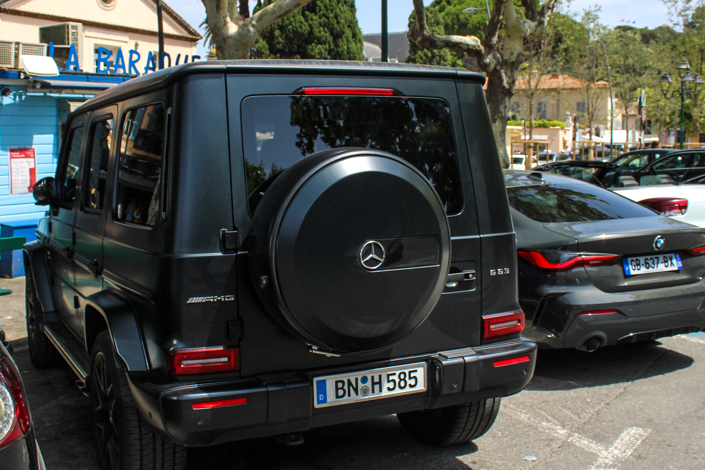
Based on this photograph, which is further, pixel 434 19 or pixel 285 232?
pixel 434 19

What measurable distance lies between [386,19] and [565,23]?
32.6 m

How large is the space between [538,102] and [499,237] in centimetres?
7064

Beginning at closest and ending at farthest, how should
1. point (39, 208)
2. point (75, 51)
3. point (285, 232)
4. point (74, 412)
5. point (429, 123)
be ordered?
1. point (285, 232)
2. point (429, 123)
3. point (74, 412)
4. point (39, 208)
5. point (75, 51)

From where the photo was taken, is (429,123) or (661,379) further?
(661,379)

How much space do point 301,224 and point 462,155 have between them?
1.08m

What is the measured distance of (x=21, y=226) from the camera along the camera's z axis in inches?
386

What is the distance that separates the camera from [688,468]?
3.97 m

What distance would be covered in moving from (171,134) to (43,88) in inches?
319

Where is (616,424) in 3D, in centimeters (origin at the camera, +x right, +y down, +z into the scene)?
(161, 116, 463)

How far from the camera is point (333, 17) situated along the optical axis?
3645 centimetres

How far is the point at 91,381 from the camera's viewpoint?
384cm

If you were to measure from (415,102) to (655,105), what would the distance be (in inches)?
2209

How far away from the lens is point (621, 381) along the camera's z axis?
5.49 m

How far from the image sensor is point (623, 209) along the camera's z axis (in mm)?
5861

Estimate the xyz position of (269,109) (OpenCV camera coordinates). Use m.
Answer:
(-0.36, -0.55, 3.25)

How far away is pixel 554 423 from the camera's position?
4.67m

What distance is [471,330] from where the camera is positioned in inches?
144

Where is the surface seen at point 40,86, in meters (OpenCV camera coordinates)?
(-4.37, -2.08, 10.24)

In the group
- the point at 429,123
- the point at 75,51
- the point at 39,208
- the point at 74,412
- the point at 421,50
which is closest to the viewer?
the point at 429,123

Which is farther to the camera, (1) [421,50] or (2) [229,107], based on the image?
(1) [421,50]

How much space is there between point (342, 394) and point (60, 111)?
9.09 meters

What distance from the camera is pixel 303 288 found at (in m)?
2.97
